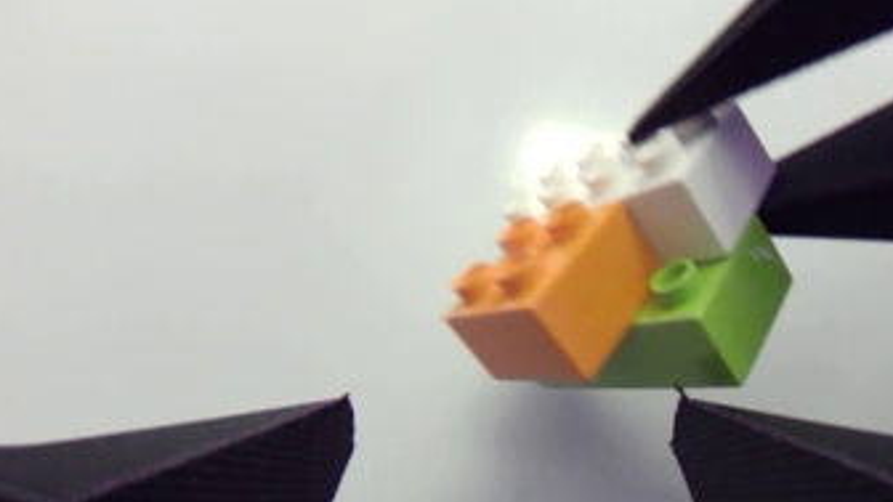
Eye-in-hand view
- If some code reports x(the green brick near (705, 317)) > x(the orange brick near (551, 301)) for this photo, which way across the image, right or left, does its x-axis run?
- Right.
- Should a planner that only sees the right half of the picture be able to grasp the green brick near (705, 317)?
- Yes.
